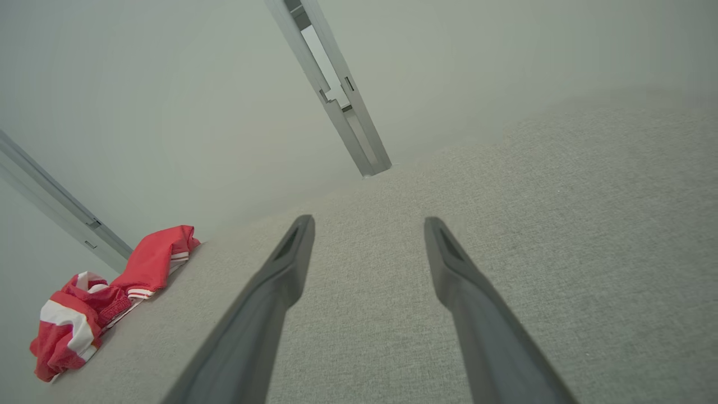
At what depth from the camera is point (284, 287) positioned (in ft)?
0.263

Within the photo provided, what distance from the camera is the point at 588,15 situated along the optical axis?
0.567 metres

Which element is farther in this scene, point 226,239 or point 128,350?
point 226,239

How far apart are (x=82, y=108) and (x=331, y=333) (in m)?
1.010

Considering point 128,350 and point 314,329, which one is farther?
point 128,350

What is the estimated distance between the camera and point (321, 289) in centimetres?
29.5

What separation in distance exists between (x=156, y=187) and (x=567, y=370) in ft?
3.566

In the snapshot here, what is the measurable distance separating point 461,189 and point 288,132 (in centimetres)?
56.5

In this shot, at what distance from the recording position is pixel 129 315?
48.2 cm

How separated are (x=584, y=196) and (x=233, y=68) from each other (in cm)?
74.9

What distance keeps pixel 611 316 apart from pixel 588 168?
159 mm

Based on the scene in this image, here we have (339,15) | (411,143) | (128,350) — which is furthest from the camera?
(411,143)

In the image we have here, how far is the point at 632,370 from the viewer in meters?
0.141

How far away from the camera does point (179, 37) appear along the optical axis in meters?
0.650

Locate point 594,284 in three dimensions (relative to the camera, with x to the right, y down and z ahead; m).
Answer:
(0.160, 0.057, 0.183)

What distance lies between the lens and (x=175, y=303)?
0.425 m

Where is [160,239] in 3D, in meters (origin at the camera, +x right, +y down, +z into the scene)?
(-0.431, 0.084, 0.594)

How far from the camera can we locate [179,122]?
768 mm

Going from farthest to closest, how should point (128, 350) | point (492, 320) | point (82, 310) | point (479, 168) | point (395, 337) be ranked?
point (82, 310) → point (128, 350) → point (479, 168) → point (395, 337) → point (492, 320)

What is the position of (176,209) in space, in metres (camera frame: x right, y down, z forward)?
(-0.622, 0.029, 0.938)

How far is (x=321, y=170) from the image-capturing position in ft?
2.678

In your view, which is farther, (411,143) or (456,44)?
(411,143)

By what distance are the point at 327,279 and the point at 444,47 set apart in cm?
58.2
